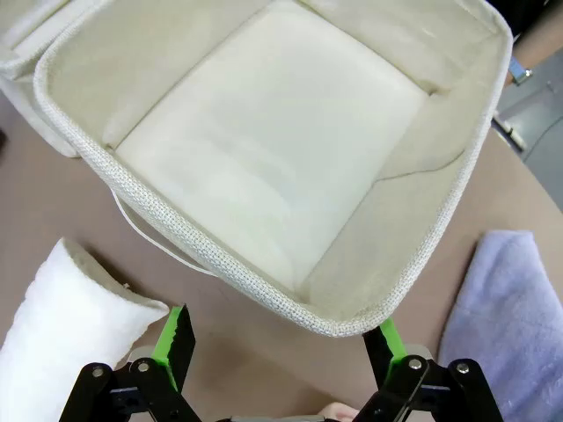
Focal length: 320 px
Q1. What is the distance between the camera and the spot at (398,391)? Report lengths in mm. No need to be exact. Format: JSON
A1. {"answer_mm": 79}

Q2. What's the straight distance from the spot at (439,168) over to the spot at (370,329)? Report lengths in mm. No need to be exact. Format: JSON
A2. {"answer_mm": 105}

Q3. distance from camera to the spot at (439,168)? Report lengths in mm. No need to be exact. Format: JSON
A3. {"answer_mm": 168}

Q4. In terms of depth, which comes first from the camera: the spot at (127,171) or the spot at (499,49)? Format: JSON
A4. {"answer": "spot at (127,171)"}

Q5. Distance of the spot at (371,324) from the lens? Report lengths in mm. No need to be exact. Format: JSON
A5. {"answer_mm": 116}

Q6. Estimate the real-world distance between the spot at (371,324) and the spot at (199,163). Report lengths in mm. No need to be exact. Format: JSON
A6. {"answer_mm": 194}

Q7. Camera distance of the spot at (199,163)? Report lengths in mm. No need to be exact. Format: JSON
A7. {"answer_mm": 255}

Q8. I'd like the distance from the camera to the spot at (370,329). Report lengths in mm. No need to be exact. Format: JSON
A8. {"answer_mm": 116}

